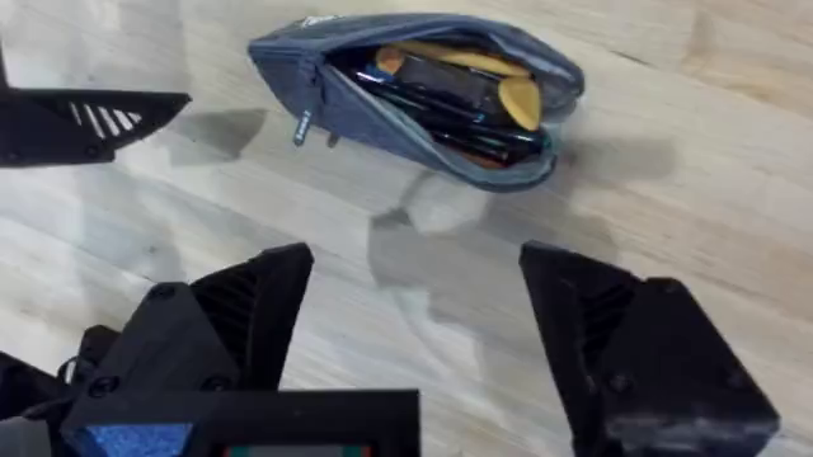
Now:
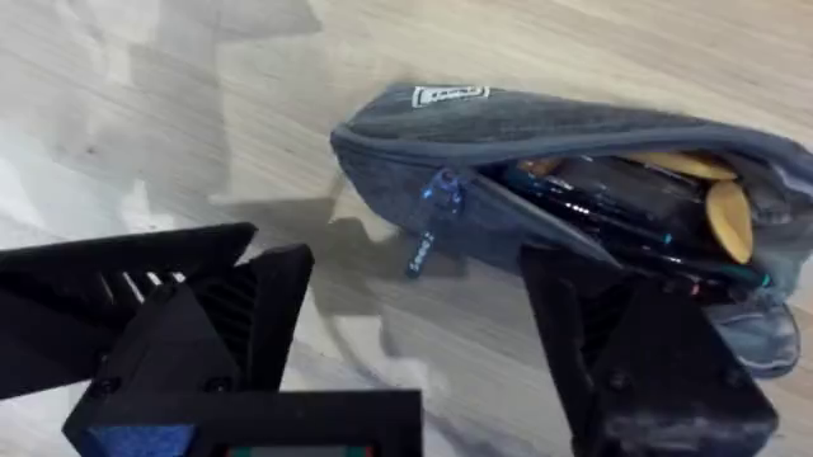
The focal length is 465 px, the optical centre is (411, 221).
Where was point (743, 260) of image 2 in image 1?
[530, 129]
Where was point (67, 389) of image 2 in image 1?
[76, 261]
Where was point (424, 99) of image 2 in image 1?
[310, 22]
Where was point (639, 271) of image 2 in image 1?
[465, 142]
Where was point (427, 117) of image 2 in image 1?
[307, 31]
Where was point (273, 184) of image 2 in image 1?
[221, 99]
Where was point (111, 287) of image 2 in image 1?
[95, 118]
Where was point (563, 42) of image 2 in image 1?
out of view
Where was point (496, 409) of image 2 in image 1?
[383, 260]
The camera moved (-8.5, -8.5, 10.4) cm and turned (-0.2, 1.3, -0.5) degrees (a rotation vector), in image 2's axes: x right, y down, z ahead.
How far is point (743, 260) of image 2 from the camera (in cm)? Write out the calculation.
In image 1: (530, 129)
Lens distortion: small
Without the rotation = (530, 129) rotated by (0.2, -1.3, 0.5) degrees = (520, 129)
Disparity in x = 520 − 743 = -223 px
Pixels from centre = 520 − 411 = 109 px
Depth = (focal length × move right − pixels from centre × move ahead) ÷ disparity = (465 × (-8.5) − 109 × 10.4) ÷ (-223) = (-3952.5 − 1133.6) ÷ (-223) = -5086.1 ÷ (-223) = 22.8 cm
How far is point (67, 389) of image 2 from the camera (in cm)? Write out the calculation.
In image 1: (76, 261)
Lens distortion: small
Without the rotation = (76, 261) rotated by (0.2, -1.3, 0.5) degrees = (59, 257)
Disparity in y = 257 − 389 = -132 px
Pixels from centre = 257 − 221 = 36 px
Depth = (focal length × move down − pixels from centre × move ahead) ÷ disparity = (465 × (-8.5) − 36 × 10.4) ÷ (-132) = (-3952.5 − 374.4) ÷ (-132) = -4326.9 ÷ (-132) = 32.8 cm
